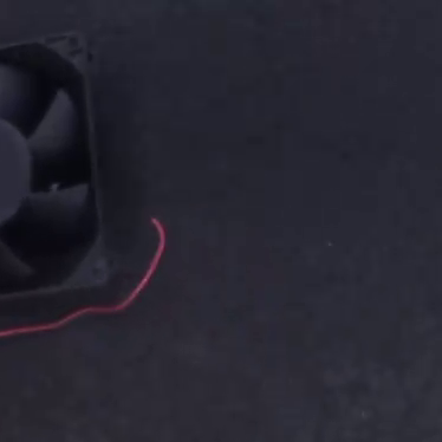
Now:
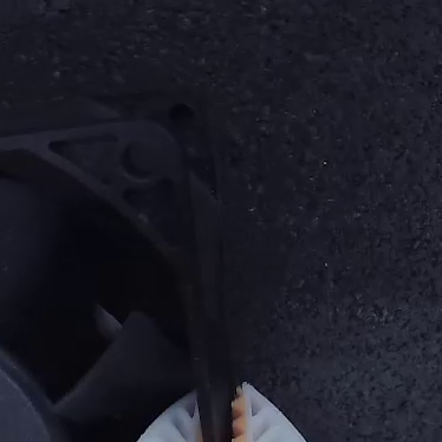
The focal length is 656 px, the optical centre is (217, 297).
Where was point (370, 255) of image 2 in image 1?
[189, 124]
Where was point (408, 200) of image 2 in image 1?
[203, 98]
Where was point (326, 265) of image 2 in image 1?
[170, 131]
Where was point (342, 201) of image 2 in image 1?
[174, 101]
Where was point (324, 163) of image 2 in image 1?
[165, 86]
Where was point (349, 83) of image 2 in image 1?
[174, 53]
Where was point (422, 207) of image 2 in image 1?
[210, 100]
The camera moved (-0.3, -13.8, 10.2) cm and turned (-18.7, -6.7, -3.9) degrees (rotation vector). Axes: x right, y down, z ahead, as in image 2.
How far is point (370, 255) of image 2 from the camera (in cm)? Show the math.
Same point in image 1: (189, 124)
Lens distortion: too large to triangulate
Depth ≈ 11.3 cm
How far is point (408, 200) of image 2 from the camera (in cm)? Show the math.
Same point in image 1: (203, 98)
Lens distortion: too large to triangulate
Depth ≈ 10.7 cm
